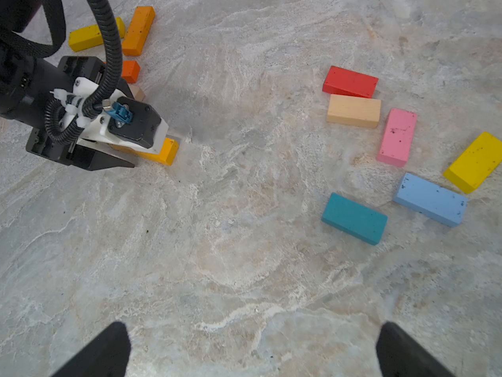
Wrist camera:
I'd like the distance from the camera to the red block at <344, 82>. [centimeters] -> 33.6
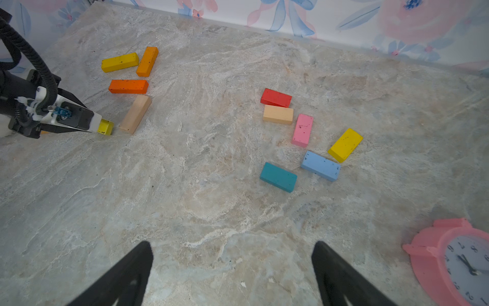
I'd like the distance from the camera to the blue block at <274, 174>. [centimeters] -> 30.8
